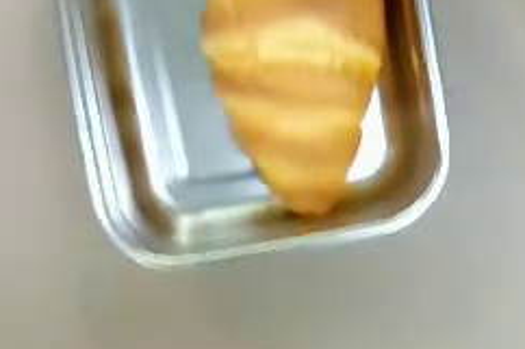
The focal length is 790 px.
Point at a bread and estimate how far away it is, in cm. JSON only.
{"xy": [291, 24], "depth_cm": 27.0}
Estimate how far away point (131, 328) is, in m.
0.332
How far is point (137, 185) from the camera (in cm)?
30.8
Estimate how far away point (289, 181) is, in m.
0.291
